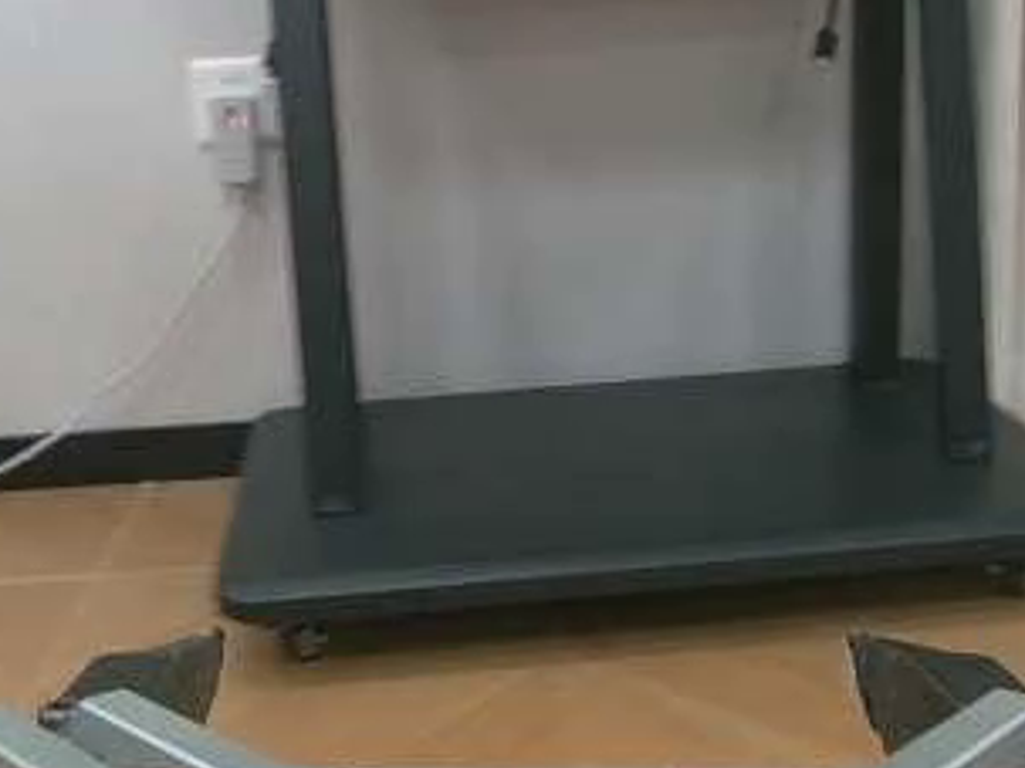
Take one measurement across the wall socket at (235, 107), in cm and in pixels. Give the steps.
True span: about 12.4 cm
Edges: (235, 59), (235, 184)
Apparent span = 184 - 59 = 125 px
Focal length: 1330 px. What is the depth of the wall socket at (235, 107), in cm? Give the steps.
Distance = focal length * true span / apparent span = 1330 * 12.4 / 125 = 131.9 cm
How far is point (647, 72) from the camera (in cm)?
132.1
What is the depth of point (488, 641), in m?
1.032
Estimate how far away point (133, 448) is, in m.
1.402
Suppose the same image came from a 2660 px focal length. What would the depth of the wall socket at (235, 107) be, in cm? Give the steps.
Distance = focal length * true span / apparent span = 2660 * 12.4 / 125 = 263.9 cm
